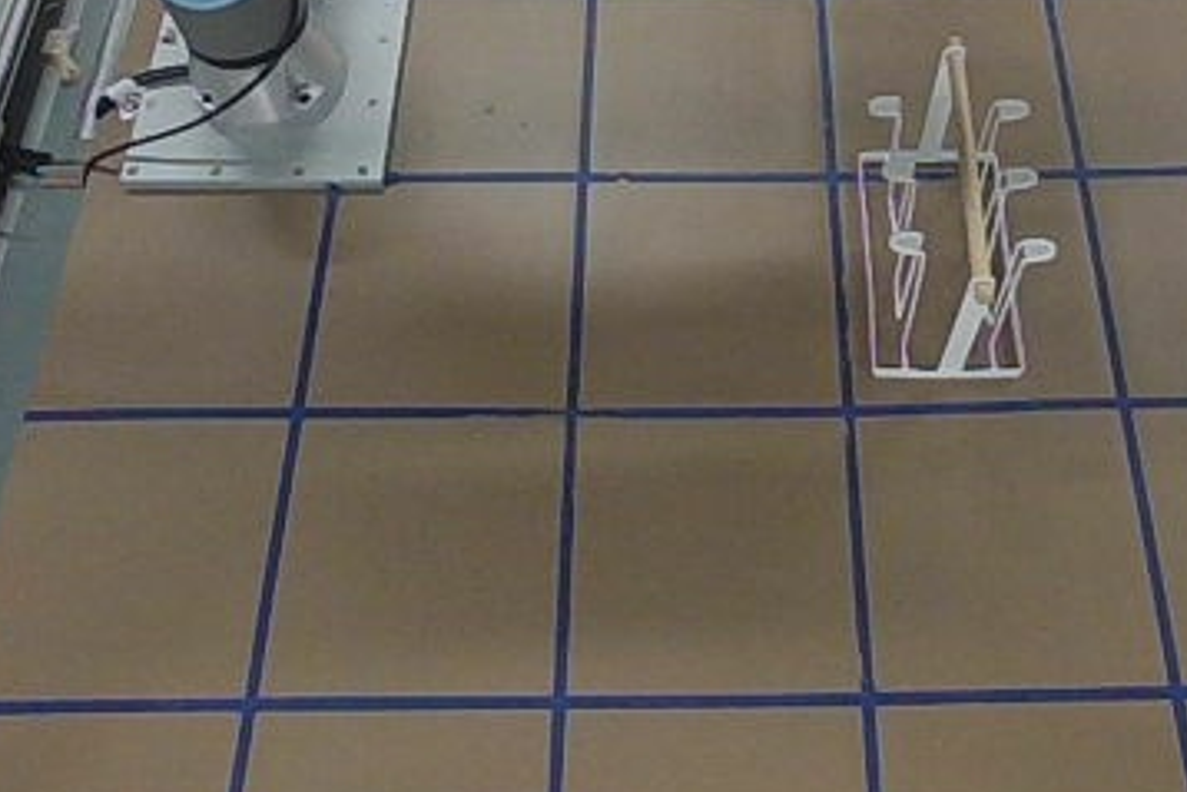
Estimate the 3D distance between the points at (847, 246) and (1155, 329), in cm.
28.4
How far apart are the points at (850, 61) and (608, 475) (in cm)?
49.7
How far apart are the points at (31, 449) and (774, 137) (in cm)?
72.3
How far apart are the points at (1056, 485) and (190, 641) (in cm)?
71.6
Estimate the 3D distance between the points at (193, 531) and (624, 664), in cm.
37.6
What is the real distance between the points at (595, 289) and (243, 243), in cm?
33.6
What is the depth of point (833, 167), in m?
1.19
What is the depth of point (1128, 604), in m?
0.98
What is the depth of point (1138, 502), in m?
1.02
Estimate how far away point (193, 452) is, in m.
1.05
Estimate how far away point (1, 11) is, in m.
2.14
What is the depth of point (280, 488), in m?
1.03
